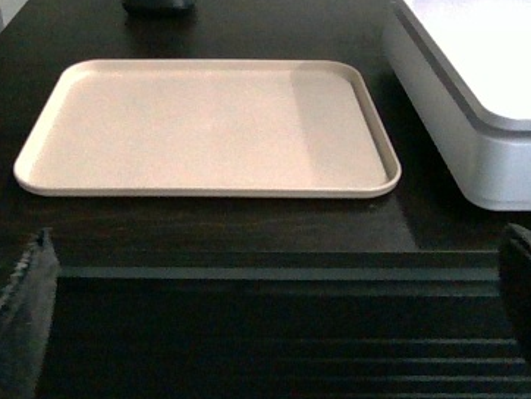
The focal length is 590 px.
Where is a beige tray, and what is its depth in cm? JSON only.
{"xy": [126, 126], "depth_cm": 53.7}
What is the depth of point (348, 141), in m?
0.510
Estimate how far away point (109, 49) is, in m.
0.684
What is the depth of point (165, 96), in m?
0.585
